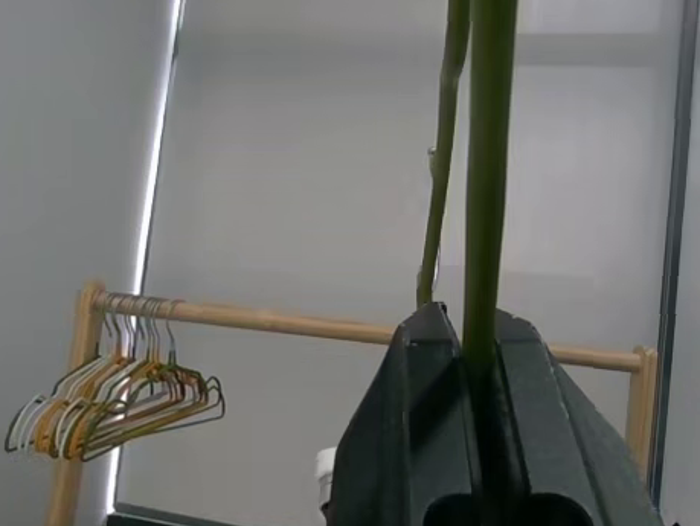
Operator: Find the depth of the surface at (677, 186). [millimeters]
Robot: 1330 mm
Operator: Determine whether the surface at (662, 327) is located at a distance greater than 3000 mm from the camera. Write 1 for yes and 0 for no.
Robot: 0
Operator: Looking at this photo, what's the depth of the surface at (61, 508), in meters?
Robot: 0.806 m
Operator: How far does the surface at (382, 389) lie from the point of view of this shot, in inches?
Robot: 2.8 in
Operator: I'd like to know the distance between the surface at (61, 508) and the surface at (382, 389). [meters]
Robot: 0.884 m
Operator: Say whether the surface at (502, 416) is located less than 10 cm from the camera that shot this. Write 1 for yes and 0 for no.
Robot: 1
